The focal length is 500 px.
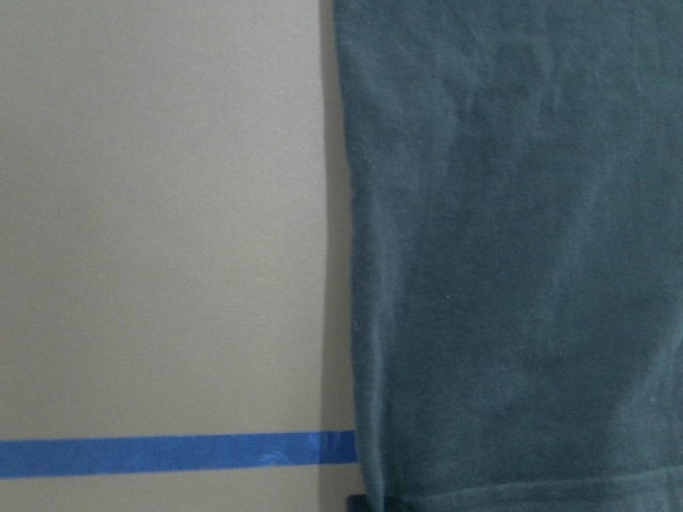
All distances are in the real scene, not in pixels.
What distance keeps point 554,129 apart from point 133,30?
15.4 centimetres

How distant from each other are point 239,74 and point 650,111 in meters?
0.169

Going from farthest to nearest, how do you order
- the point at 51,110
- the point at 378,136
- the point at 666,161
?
the point at 666,161
the point at 378,136
the point at 51,110

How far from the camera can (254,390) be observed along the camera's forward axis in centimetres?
15.0

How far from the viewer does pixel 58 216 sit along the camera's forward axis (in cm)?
14.2

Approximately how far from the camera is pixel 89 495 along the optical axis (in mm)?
135

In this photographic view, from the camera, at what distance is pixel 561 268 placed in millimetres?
186

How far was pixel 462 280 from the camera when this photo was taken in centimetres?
17.5

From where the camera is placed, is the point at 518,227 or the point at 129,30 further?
the point at 518,227

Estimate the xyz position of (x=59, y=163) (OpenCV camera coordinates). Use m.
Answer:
(-0.082, -0.028, 0.144)

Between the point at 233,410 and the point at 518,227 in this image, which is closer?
the point at 233,410

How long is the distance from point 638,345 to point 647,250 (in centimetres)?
3.9

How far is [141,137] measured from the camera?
151mm

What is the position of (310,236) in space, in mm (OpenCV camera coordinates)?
(-10, -7, 161)

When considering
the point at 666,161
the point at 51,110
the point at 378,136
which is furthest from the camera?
the point at 666,161

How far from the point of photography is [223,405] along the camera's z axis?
147 mm

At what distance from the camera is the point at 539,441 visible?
174 mm

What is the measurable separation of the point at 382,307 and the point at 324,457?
5.0cm

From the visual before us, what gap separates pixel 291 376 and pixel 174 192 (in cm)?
6.7

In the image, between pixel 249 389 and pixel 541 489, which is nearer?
pixel 249 389

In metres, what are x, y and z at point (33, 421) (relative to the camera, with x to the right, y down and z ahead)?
(-0.084, 0.044, 0.134)

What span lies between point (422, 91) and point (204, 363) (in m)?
0.119

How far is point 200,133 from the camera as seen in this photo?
155 mm
